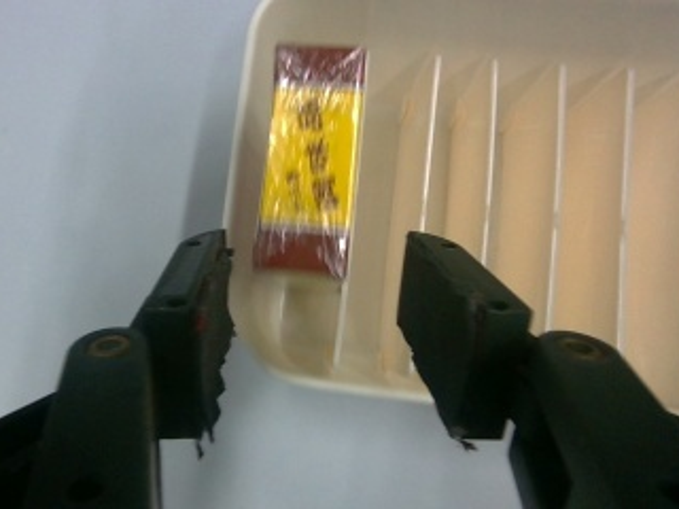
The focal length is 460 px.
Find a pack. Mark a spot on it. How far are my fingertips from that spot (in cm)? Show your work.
Where the fingertips would meet: at (313, 285), depth ≈ 11.4 cm
Pack: at (310, 160), depth ≈ 11.7 cm
Forward = object depth - fingertip depth = 11.7 - 11.4 = 0.3 cm
Right of the fingertips ≈ 0.0 cm
Down from the fingertips ≈ -3.1 cm
Total distance = √(forward² + right² + down²) = √(0.3² + 0.0² + (-3.1)²) = 3.1 cm
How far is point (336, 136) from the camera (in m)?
0.117
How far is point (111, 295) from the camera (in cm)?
24.6
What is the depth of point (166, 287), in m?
0.083
